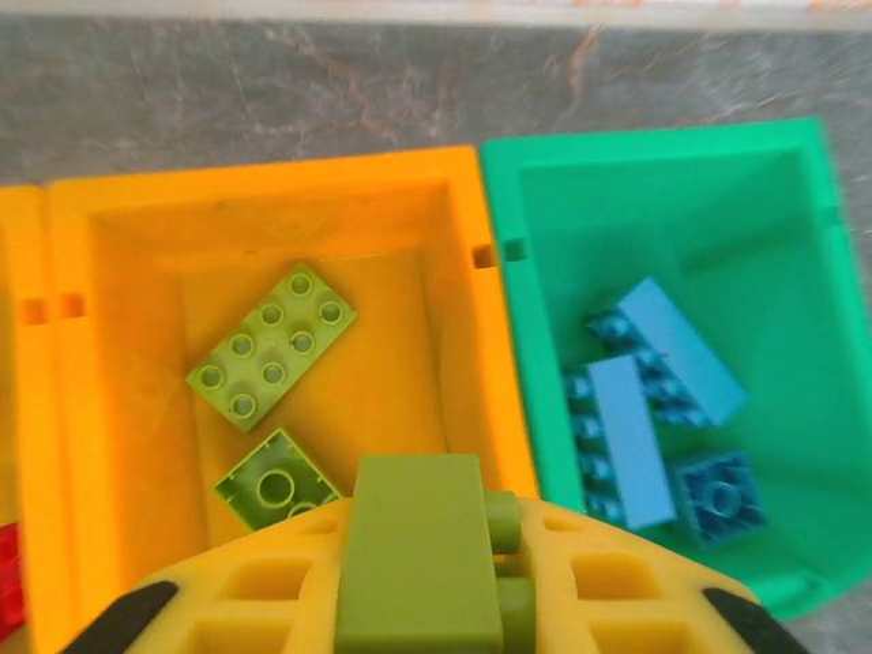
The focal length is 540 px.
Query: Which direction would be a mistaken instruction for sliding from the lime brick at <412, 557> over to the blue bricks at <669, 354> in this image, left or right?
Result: left
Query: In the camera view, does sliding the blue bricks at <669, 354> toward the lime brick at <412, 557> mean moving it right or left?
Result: left
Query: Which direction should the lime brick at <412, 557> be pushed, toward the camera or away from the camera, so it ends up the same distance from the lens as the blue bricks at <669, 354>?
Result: away from the camera
